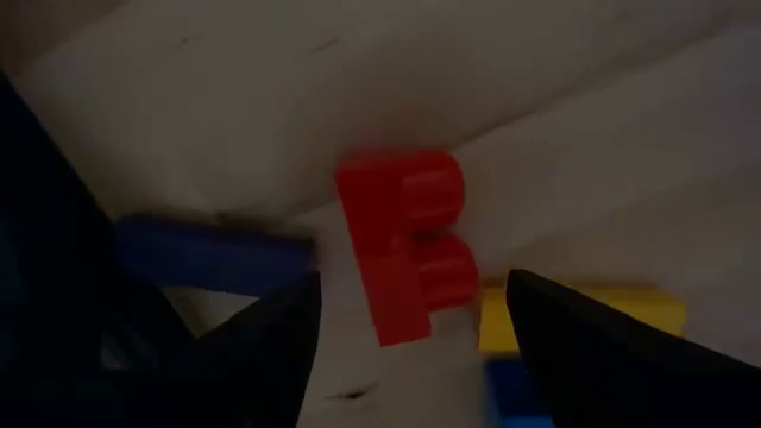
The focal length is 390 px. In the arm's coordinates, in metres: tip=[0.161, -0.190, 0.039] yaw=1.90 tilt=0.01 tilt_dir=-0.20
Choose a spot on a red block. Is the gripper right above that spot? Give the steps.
Red block: pixel (400, 188)
Where the gripper would land: (413, 248)
Offset right in the picture ≈ -0.006 m
Offset up in the picture ≈ 0.021 m
Picture right, in the arm's axes = (cos(yaw), sin(yaw)) = (cos(1.90), sin(1.90)) = (-0.323, 0.946)
Picture up, in the arm's axes = (-sin(yaw), cos(yaw)) = (-0.946, -0.323)
Move = offset right × picture right + offset up × picture up = -0.006 × (-0.323, 0.946) + 0.021 × (-0.946, -0.323) = (-0.018, -0.012) m
Goal = tip + move = (0.161, -0.190) + (-0.018, -0.012) = (0.143, -0.202) m
Length of the move = √((-0.018)² + (-0.012)²) = 0.022 m
Lined up (within 0.02 m)? 0.022 ≥ 0.02, so no
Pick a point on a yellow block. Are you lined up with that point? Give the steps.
Yellow block: pixel (651, 307)
Where the gripper would land: (413, 248)
Offset right in the picture ≈ 0.089 m
Offset up in the picture ≈ -0.026 m
Picture right, in the arm's axes = (cos(yaw), sin(yaw)) = (cos(1.90), sin(1.90)) = (-0.323, 0.946)
Picture up, in the arm's axes = (-sin(yaw), cos(yaw)) = (-0.946, -0.323)
Move = offset right × picture right + offset up × picture up = 0.089 × (-0.323, 0.946) + (-0.026) × (-0.946, -0.323) = (-0.004, 0.093) m
Goal = tip + move = (0.161, -0.190) + (-0.004, 0.093) = (0.157, -0.097) m
Length of the move = √((-0.004)² + 0.093²) = 0.093 m
Lined up (within 0.02 m)? 0.093 ≥ 0.02, so no
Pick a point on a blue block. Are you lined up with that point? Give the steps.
Blue block: pixel (173, 253)
Where the gripper would land: (413, 248)
Offset right in the picture ≈ -0.094 m
Offset up in the picture ≈ -0.010 m
Picture right, in the arm's axes = (cos(yaw), sin(yaw)) = (cos(1.90), sin(1.90)) = (-0.323, 0.946)
Picture up, in the arm's axes = (-sin(yaw), cos(yaw)) = (-0.946, -0.323)
Move = offset right × picture right + offset up × picture up = -0.094 × (-0.323, 0.946) + (-0.010) × (-0.946, -0.323) = (0.040, -0.086) m
Goal = tip + move = (0.161, -0.190) + (0.040, -0.086) = (0.201, -0.276) m
Length of the move = √(0.040² + (-0.086)²) = 0.095 m
Lined up (within 0.02 m)? 0.095 ≥ 0.02, so no
